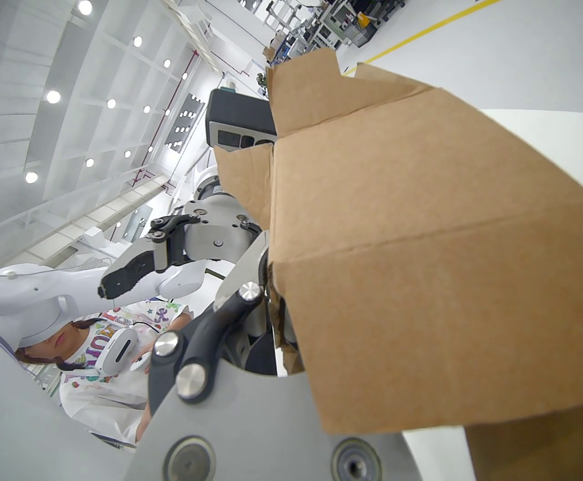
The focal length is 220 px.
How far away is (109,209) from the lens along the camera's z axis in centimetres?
549.3

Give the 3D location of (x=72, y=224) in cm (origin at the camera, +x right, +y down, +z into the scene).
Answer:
(-473.9, -10.1, 473.1)

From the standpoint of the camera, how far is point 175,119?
6.365m

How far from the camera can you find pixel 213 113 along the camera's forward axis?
148mm

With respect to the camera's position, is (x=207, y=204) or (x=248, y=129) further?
(x=207, y=204)

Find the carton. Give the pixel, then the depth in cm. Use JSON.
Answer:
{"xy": [410, 237], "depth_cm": 5.0}

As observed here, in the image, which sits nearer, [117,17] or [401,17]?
[401,17]

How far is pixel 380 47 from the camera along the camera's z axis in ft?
8.226

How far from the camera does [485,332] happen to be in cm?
4.3

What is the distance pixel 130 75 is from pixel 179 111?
1740 mm

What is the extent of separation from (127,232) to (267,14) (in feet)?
21.894

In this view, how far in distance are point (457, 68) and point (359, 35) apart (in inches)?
105.46

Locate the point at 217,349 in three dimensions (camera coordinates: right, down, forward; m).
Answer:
(-0.020, 0.037, 0.065)

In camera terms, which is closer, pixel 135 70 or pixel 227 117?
pixel 227 117

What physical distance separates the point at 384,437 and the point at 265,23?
23.204ft

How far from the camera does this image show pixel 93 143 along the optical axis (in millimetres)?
4640

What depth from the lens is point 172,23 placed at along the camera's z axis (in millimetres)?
4847

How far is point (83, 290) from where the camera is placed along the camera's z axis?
399 mm
